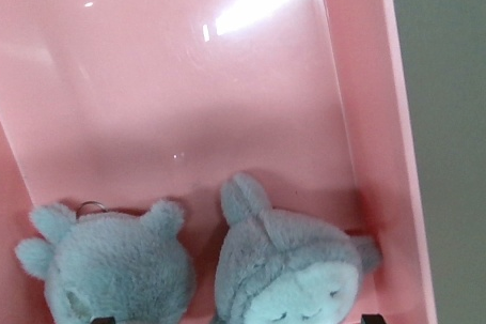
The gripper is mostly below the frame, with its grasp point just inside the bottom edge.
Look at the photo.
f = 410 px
For the TCP to aim directly at the pink bin near x=122, y=61, the required in-plane correction is 0.077 m to the left and 0.117 m up.
Counting only the direction the gripper points, the plush toy near x=291, y=272 is ahead of the jaw tips by 0.057 m.
The lateral and vertical move bringing the gripper in line with the plush toy near x=291, y=272 is 0.025 m to the right and 0.000 m up.
The pink bin near x=122, y=61 lies ahead of the gripper tips, along the gripper axis, by 0.106 m.
